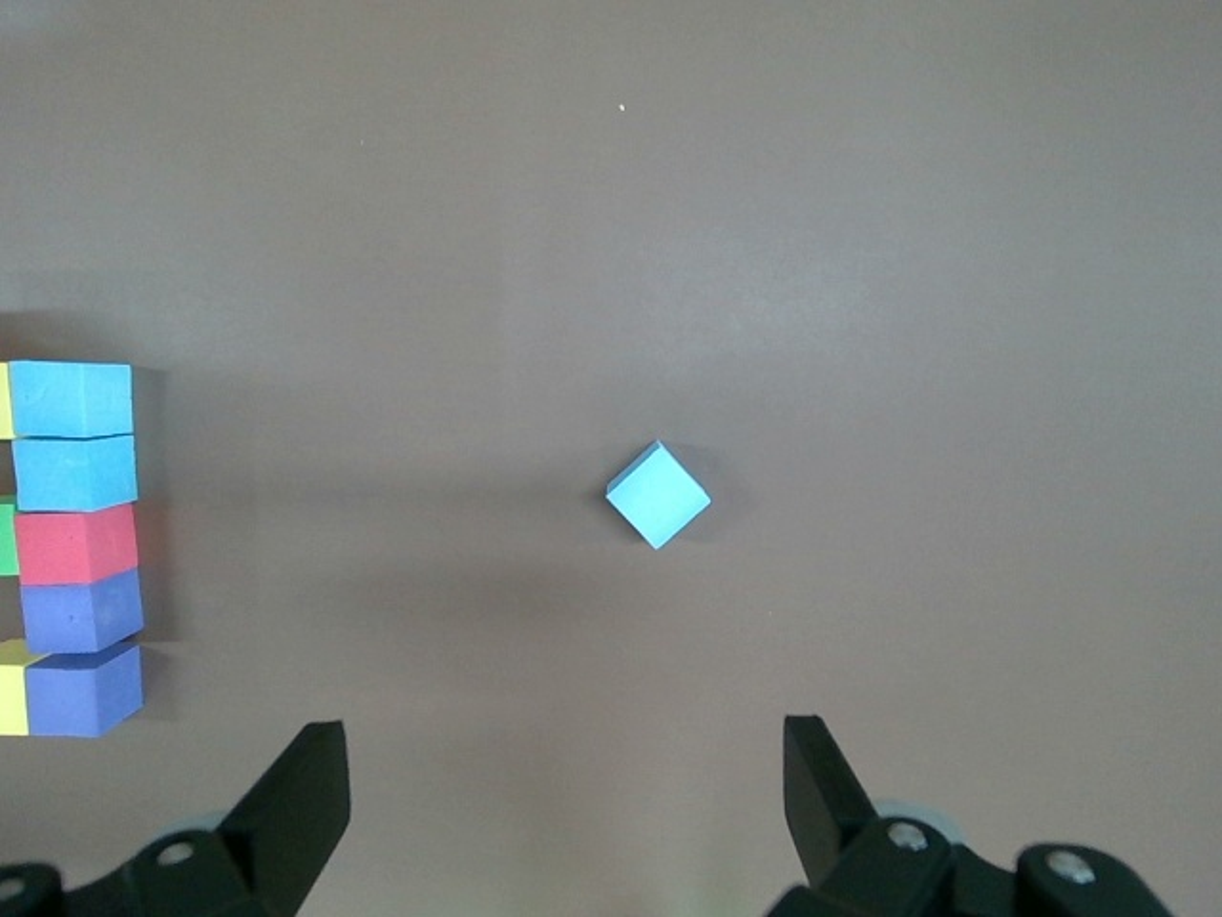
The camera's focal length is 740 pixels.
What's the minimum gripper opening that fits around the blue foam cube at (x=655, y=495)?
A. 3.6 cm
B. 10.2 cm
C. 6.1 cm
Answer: C
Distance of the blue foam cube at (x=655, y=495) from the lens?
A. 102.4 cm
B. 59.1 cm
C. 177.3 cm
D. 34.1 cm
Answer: B
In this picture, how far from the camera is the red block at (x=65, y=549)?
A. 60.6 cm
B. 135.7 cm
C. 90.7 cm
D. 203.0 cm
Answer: A
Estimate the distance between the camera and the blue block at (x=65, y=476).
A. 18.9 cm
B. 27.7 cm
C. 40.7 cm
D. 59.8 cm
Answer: D
